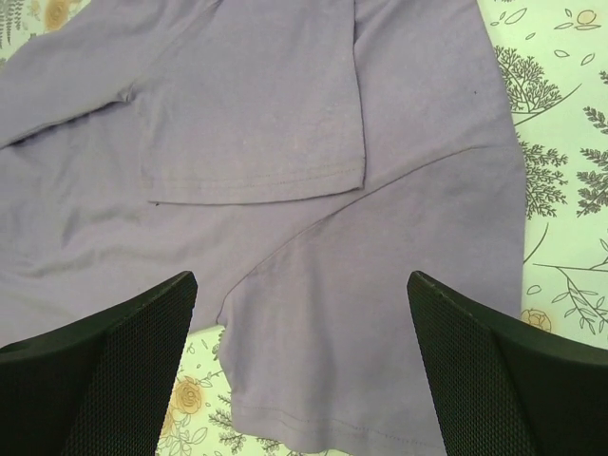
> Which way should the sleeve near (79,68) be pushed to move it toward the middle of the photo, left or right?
right
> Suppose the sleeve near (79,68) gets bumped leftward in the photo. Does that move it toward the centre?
no
